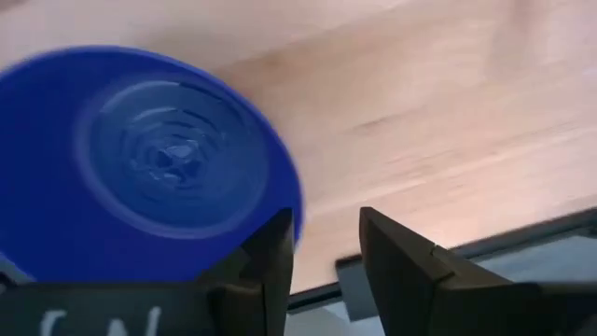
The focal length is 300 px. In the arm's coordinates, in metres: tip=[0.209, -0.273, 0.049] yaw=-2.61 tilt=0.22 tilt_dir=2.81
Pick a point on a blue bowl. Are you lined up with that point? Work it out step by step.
Blue bowl: at (140, 163)
Spot straight below the gripper: (305, 154)
Offset right in the picture: about -0.083 m
Offset up in the picture: about 0.000 m
Picture right, in the arm's axes = (cos(yaw), sin(yaw)) = (cos(-2.61), sin(-2.61)) = (-0.862, -0.507)
Picture up, in the arm's axes = (-sin(yaw), cos(yaw)) = (0.507, -0.862)
Move = offset right * picture right + offset up * picture up = -0.083 * (-0.862, -0.507) + 0.000 * (0.507, -0.862) = (0.072, 0.042) m
Target = tip + move = (0.209, -0.273) + (0.072, 0.042) = (0.281, -0.231) m
Distance to move = sqrt(0.072^2 + 0.042^2) = 0.083 m
Lined up (within 0.02 m)? 0.083 >= 0.02, so no
